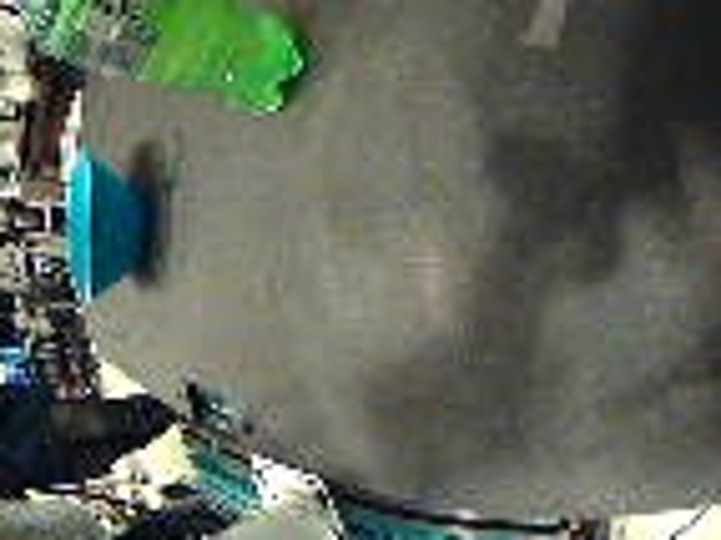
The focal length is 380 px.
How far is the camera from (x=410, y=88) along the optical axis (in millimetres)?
204

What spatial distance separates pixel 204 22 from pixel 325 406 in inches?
9.72

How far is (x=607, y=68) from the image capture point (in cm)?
13.2

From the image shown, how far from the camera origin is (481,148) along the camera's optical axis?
181 millimetres

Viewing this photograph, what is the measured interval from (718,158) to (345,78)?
0.744ft

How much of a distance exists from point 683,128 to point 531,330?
4.77 inches

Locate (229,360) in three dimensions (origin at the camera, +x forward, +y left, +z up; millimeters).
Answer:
(349, 113, -81)

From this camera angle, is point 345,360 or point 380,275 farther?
point 345,360

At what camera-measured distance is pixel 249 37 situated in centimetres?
21.7

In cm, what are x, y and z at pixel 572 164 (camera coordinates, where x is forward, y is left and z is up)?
(15.3, -9.6, 4.5)

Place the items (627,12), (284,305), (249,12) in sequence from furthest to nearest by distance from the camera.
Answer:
(284,305) > (249,12) > (627,12)

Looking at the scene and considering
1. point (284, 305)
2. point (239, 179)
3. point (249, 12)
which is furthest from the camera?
point (239, 179)

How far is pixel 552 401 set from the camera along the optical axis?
179 millimetres

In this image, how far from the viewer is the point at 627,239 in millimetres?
142

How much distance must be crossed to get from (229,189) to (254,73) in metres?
0.119

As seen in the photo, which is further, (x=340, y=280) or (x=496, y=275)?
(x=340, y=280)

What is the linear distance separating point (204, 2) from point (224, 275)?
21.3 cm

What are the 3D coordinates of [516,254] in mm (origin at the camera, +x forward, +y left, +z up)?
(178, -74, 4)

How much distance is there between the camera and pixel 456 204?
0.195m

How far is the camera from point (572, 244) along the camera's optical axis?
6.27 inches

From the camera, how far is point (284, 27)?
242 millimetres

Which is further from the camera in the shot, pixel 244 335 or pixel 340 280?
pixel 244 335

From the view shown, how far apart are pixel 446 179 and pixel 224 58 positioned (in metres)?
0.152
